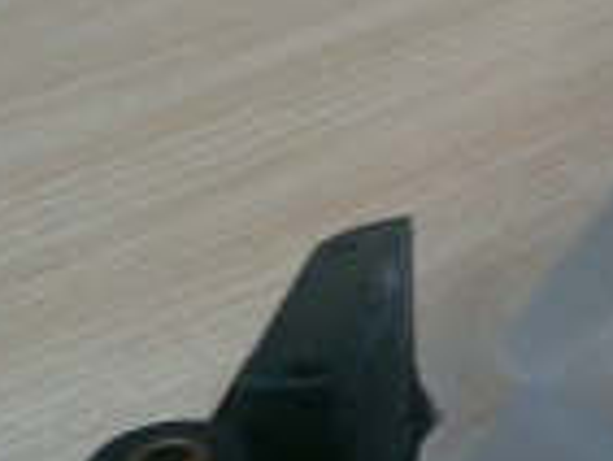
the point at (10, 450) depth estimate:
15 cm.
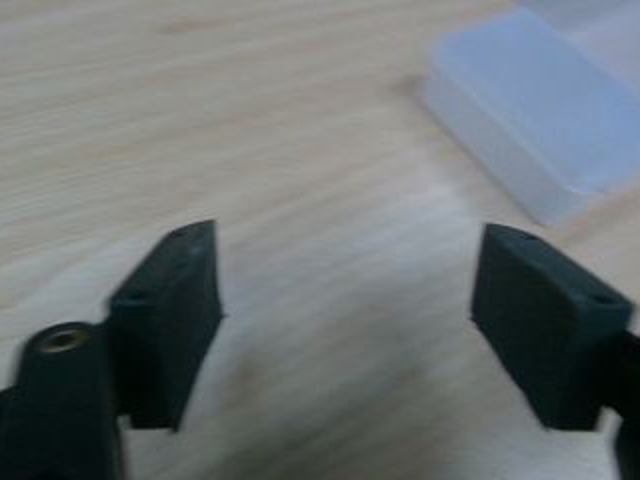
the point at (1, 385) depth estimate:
11 cm.
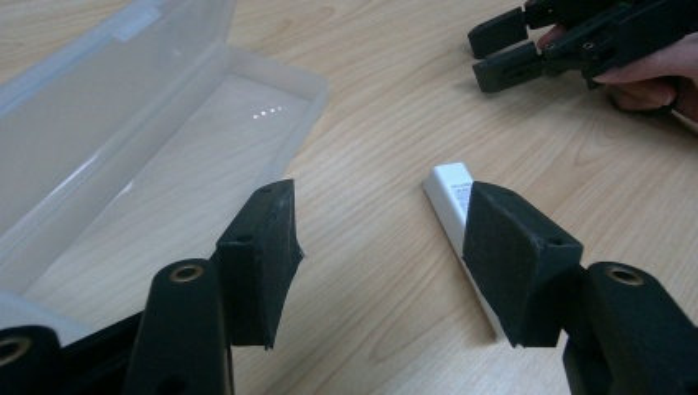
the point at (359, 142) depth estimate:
22 cm.
